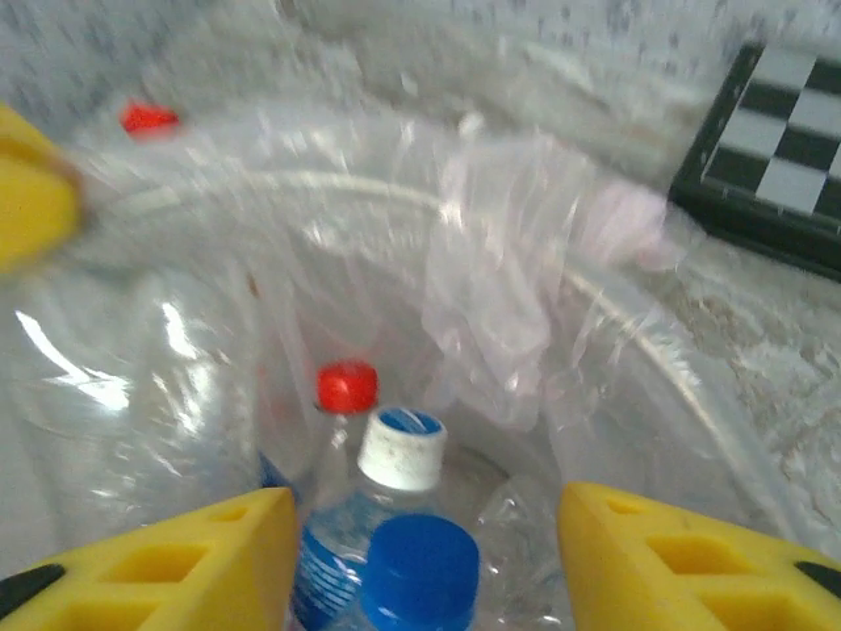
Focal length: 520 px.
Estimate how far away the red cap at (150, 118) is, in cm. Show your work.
Actual span ~ 6.5 cm
Edges: (121, 118), (179, 118)
Apparent span = 179 - 121 = 58 px
Distance = focal length * actual span / apparent span = 520 * 6.5 / 58 = 58.3 cm
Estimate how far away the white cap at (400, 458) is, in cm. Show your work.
Actual span ~ 3.0 cm
Edges: (394, 489), (410, 411)
Apparent span = sqrt((410 - 394)**2 + (489 - 411)**2) = 80 px
Distance = focal length * actual span / apparent span = 520 * 3.0 / 80 = 19.5 cm
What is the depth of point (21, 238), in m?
0.131
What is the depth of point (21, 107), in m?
0.600
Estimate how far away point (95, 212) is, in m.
0.150
